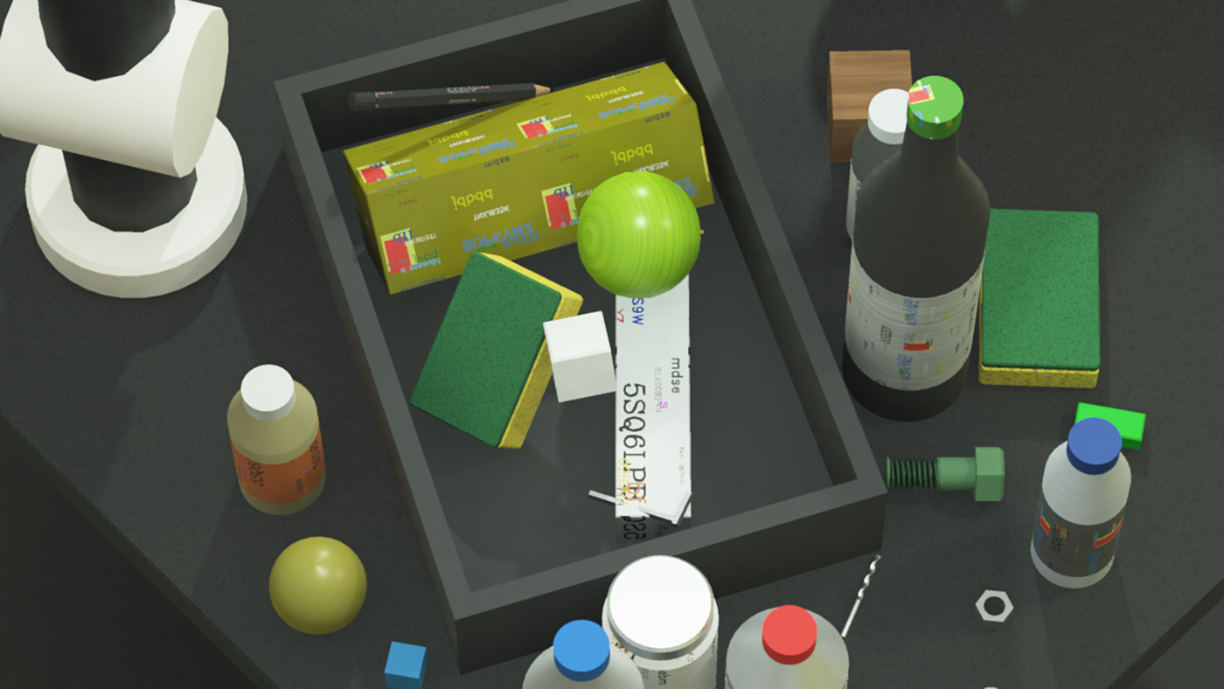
| the spot at pixel [1222, 685] range from camera | 3.10 meters. |
| camera-to-bottle @ [787, 652] distance | 2.25 meters. |
| depth to the hex key @ [650, 512] | 2.40 meters. |
| lens-to-spot at pixel [176, 462] distance | 2.47 meters. |
| straight-line distance the ball @ [317, 585] to the bottle @ [787, 652] | 0.29 meters. |
